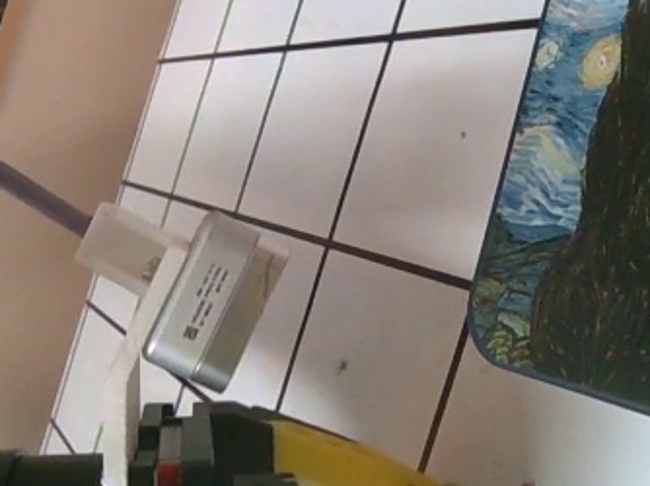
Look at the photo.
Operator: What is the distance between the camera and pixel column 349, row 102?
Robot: ~374 mm
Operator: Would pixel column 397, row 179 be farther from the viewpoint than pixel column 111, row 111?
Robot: Nope
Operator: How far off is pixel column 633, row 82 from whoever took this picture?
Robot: ~153 mm
